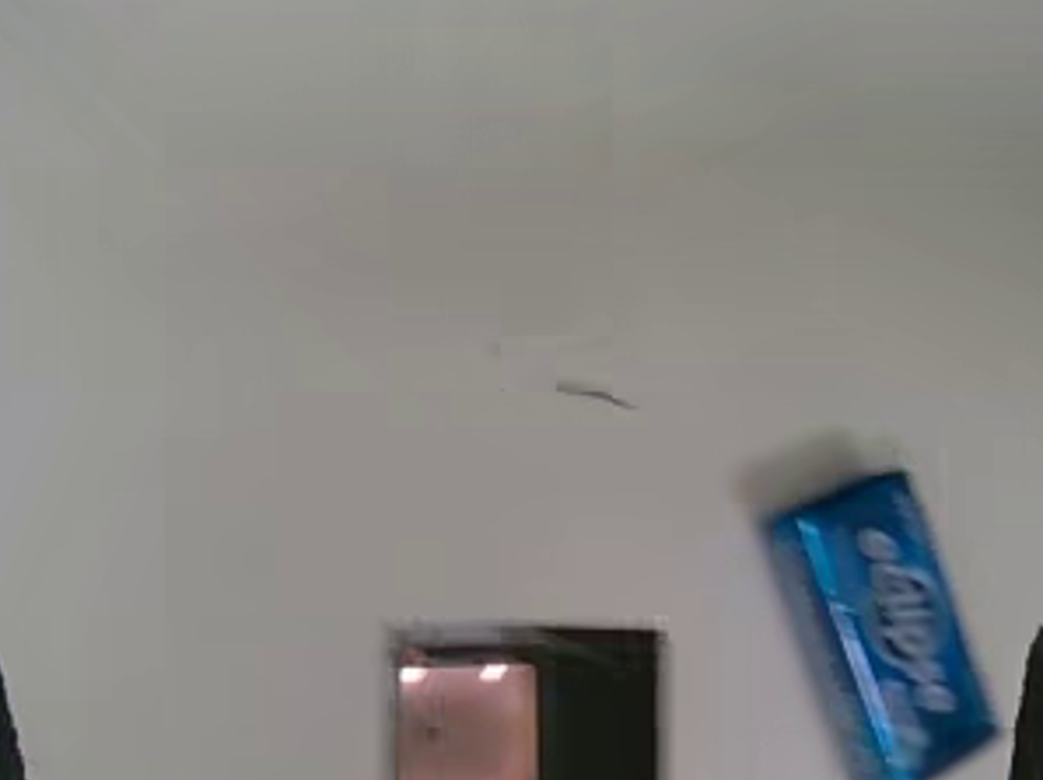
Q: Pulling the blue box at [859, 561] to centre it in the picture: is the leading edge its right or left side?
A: Left.
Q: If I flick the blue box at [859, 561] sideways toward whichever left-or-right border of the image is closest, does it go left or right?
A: Right.
